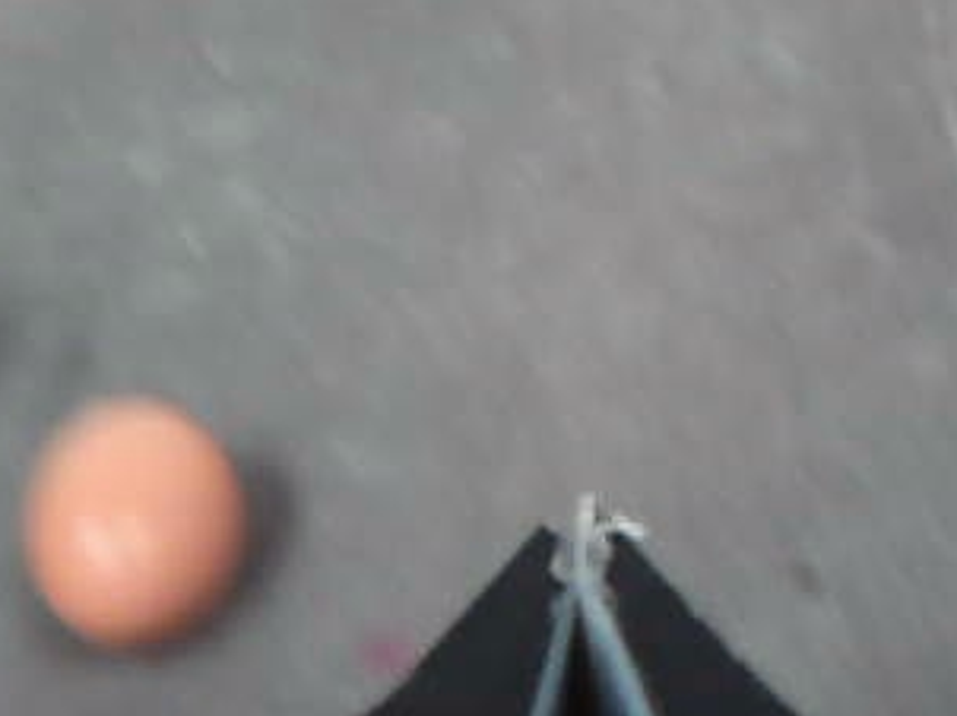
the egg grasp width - 0.051 m
